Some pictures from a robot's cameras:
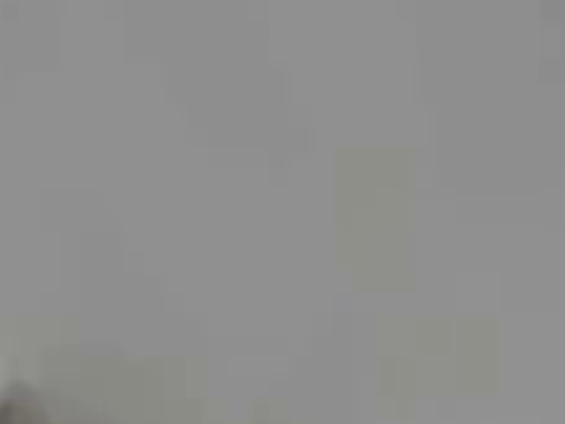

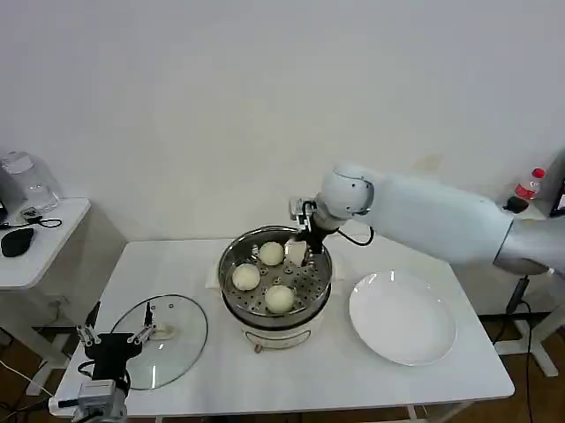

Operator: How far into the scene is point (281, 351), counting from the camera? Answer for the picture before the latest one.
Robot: 714 mm
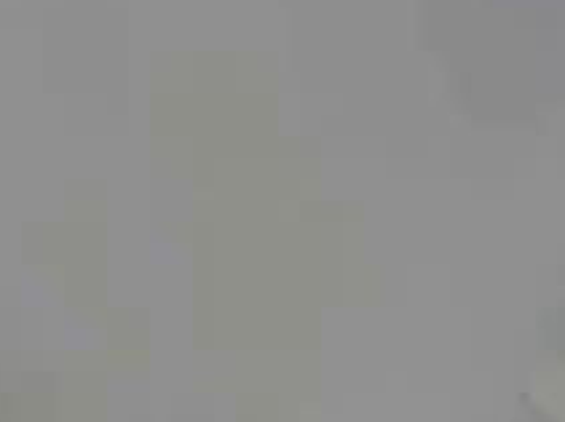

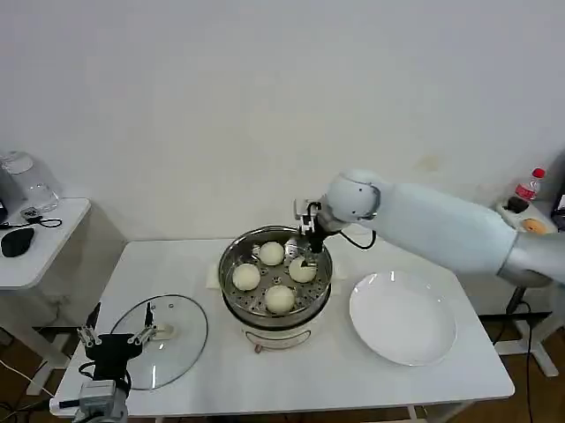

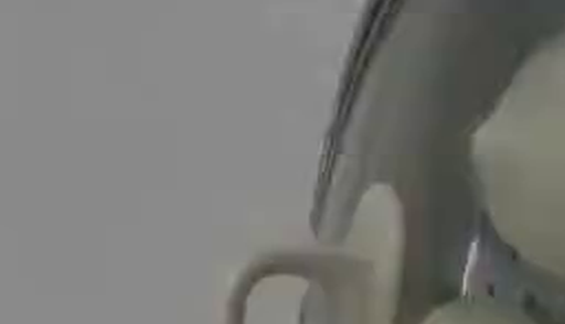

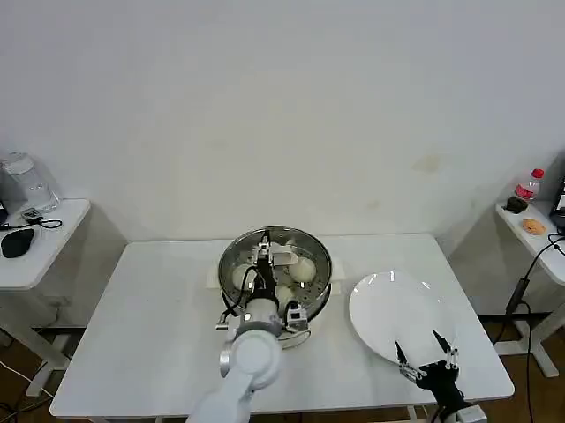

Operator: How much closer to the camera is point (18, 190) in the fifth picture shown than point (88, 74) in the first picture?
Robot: 207 mm
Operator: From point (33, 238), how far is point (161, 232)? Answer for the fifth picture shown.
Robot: 90 mm
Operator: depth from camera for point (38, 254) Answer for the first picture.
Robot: 722 mm
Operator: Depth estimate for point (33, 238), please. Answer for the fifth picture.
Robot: 487 mm
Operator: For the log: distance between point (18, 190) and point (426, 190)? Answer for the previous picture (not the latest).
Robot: 296 mm
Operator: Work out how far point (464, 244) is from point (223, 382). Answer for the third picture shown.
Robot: 209 mm
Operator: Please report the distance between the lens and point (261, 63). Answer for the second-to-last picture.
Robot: 489 mm
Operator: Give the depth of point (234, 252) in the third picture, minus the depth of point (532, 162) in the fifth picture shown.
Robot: 475 mm
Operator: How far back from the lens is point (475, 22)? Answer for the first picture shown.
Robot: 654 mm
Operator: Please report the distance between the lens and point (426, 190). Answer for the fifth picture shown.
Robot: 310 mm
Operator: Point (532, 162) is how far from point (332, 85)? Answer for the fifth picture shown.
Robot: 283 mm
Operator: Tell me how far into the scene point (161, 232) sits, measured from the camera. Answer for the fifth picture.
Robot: 502 mm
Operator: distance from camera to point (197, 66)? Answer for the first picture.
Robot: 681 mm
